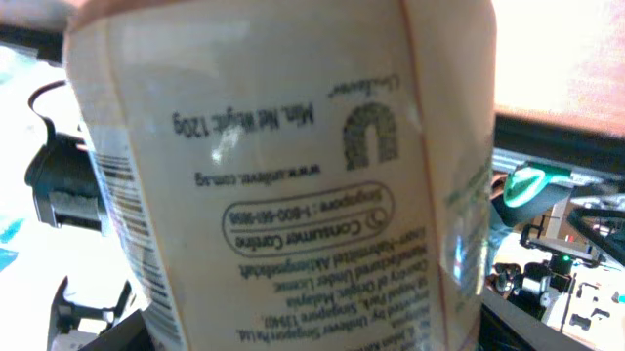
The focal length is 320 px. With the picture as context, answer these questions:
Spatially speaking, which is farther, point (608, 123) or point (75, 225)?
point (75, 225)

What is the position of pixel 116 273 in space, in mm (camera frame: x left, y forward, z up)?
(238, 387, -123)

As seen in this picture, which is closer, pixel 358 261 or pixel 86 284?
pixel 358 261

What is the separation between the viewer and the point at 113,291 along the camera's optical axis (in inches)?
16.05

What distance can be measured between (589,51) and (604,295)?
66.82 inches

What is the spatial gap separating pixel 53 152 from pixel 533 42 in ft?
1.194

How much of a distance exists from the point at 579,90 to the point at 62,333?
61.3cm

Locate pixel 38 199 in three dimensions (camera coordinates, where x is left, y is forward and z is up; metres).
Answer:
(0.248, 0.287, -0.023)

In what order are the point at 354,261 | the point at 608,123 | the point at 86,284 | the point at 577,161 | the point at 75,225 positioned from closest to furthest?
the point at 354,261 < the point at 608,123 < the point at 577,161 < the point at 75,225 < the point at 86,284

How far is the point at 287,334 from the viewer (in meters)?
0.058

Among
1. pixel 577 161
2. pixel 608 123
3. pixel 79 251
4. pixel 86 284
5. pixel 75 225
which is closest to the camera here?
pixel 608 123

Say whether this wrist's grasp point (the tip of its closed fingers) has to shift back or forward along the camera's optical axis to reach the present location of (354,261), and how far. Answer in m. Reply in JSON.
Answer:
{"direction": "back", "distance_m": 0.036}

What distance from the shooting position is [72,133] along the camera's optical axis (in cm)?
31.2

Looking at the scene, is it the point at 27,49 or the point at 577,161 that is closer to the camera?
the point at 577,161

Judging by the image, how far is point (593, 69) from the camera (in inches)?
4.53

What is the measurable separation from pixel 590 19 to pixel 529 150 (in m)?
0.108

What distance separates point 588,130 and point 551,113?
26mm

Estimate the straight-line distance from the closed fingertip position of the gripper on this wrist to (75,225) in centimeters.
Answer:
32.4

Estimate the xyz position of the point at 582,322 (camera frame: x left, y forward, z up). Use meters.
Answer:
(-1.144, 1.318, -0.622)

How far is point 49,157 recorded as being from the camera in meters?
0.286

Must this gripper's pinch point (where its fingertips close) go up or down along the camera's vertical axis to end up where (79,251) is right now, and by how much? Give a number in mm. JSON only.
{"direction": "down", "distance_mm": 52}

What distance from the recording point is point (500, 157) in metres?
0.202

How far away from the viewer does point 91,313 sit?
1.432ft

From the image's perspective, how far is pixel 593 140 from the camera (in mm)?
171

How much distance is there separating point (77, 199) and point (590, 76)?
0.372 m

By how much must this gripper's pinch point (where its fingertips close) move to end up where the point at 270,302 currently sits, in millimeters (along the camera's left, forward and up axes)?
(7, -37, 11)

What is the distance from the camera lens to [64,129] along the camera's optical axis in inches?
12.30
